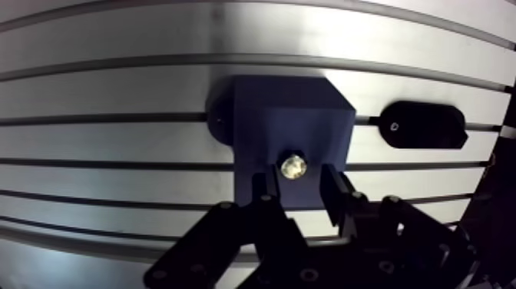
### Give your best guess for how wide the bolt at x=292, y=167 is. (Unit: centimetres)
1.6 cm

